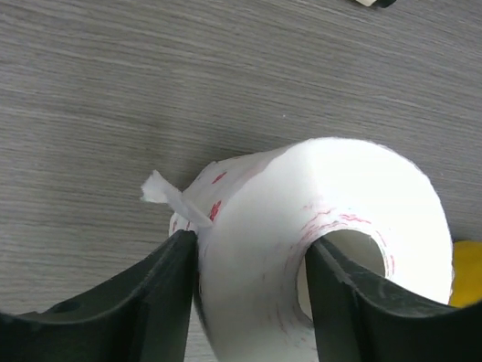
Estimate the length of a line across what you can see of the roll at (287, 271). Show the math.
True size ≈ 10.3 cm
Edge pixels: (201, 312), (439, 202)
Size in pixels = √((439 − 201)² + (312 − 202)²) = 262 px
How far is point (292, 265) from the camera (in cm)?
12.8
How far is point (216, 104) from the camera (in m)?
0.231
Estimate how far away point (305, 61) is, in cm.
24.9
